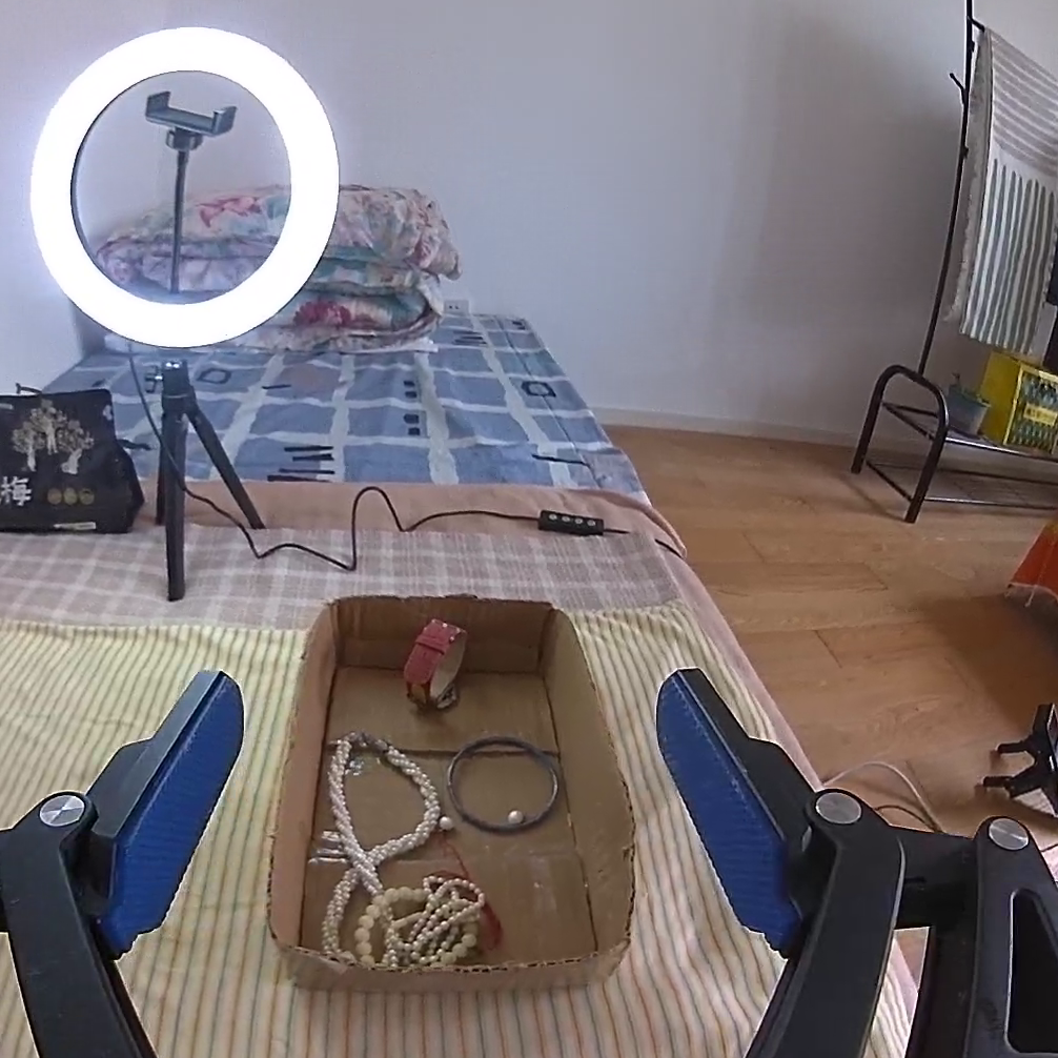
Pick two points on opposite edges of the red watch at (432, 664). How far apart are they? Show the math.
Physical span ≈ 6.0 cm
Opposite edges: (418, 707), (447, 622)
Span in pixels = sqrt((447 - 418)^2 + (707 - 622)^2) = 90 px
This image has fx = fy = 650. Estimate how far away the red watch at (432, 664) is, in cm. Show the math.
Distance = focal length * physical span / span in pixels = 650 * 6.0 / 90 = 43.3 cm
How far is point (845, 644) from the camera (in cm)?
102.0
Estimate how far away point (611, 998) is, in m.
0.251
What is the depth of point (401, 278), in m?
1.186
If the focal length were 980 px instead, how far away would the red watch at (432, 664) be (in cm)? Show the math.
Distance = focal length * physical span / span in pixels = 980 * 6.0 / 90 = 65.3 cm
